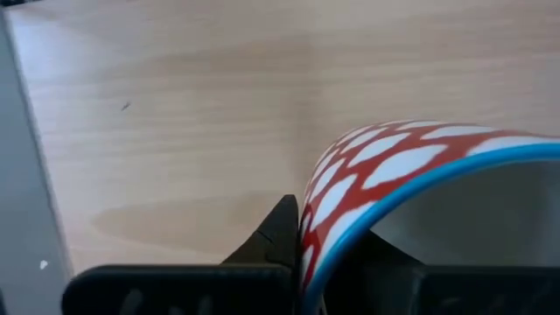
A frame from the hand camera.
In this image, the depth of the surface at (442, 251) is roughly 16.0 cm.
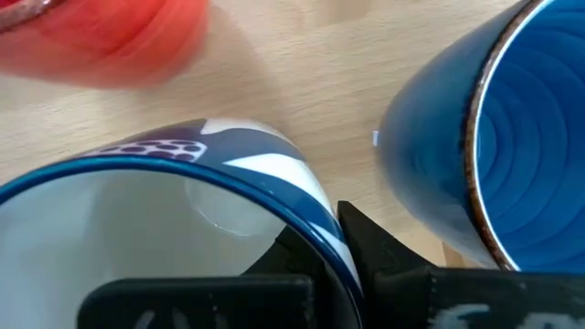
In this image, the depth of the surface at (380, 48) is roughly 16.7 cm.
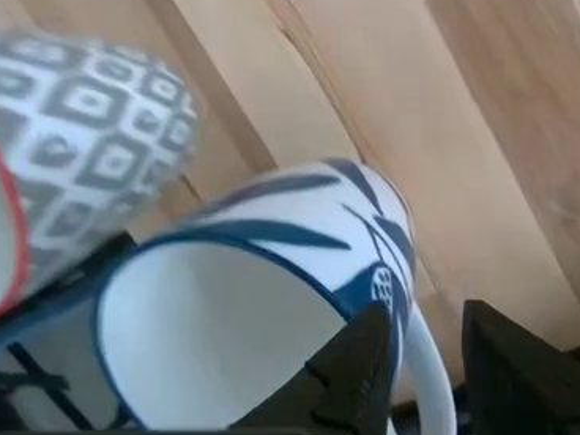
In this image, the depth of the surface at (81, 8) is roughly 24.0 cm.
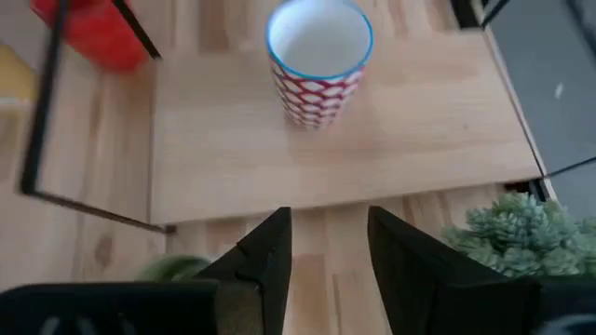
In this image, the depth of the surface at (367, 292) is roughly 31.7 cm.
